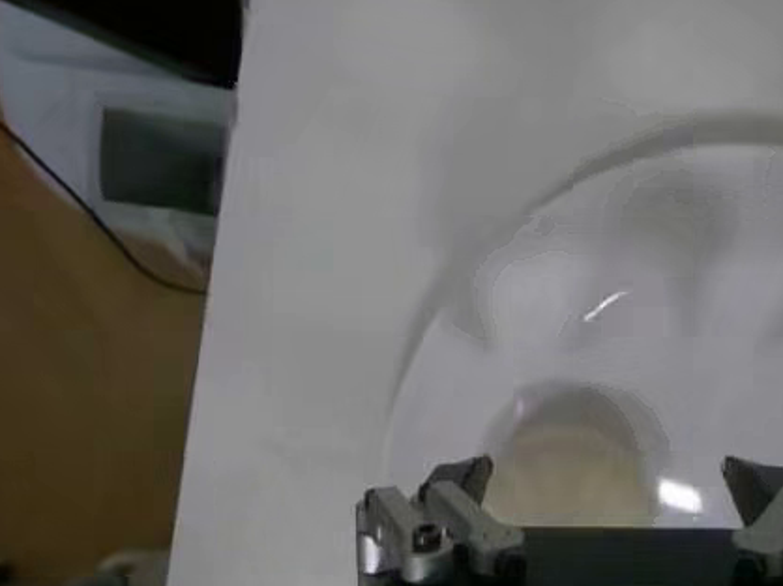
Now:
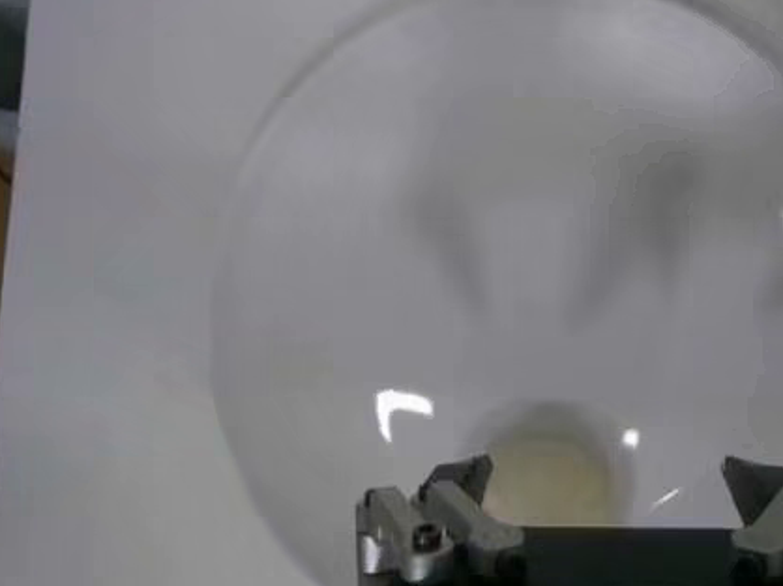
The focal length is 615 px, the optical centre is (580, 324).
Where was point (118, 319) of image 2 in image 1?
[297, 479]
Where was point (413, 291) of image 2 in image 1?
[584, 453]
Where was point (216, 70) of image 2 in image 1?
[394, 237]
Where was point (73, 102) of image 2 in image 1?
[264, 272]
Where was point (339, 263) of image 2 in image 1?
[513, 426]
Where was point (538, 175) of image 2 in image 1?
[711, 334]
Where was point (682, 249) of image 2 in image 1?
out of view
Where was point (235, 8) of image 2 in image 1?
[413, 178]
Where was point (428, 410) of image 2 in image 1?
hidden
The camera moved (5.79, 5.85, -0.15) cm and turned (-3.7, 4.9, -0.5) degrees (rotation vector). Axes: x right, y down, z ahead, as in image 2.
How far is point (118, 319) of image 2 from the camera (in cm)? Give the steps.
In image 1: (297, 479)
Lens distortion: small
Without the rotation = (297, 479) rotated by (3.7, -4.9, 0.5) degrees = (234, 440)
Parallax in y = 440 − 319 = 121 px
Pixels from centre = 440 − 324 = 116 px
Depth = (focal length × move down − pixels from centre × move ahead) / parallax = (615 × 5.85 − 116 × (-0.15)) / 121 = (3597.75 − (-17.4)) / 121 = 3615.15 / 121 = 29.9 cm
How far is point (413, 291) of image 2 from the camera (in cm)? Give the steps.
In image 1: (584, 453)
Lens distortion: small
Without the rotation = (584, 453) rotated by (3.7, -4.9, 0.5) degrees = (531, 412)
Parallax in y = 412 − 291 = 121 px
Pixels from centre = 412 − 324 = 88 px
Depth = (focal length × move down − pixels from centre × move ahead) / parallax = (615 × 5.85 − 88 × (-0.15)) / 121 = (3597.75 − (-13.2)) / 121 = 3610.95 / 121 = 29.8 cm
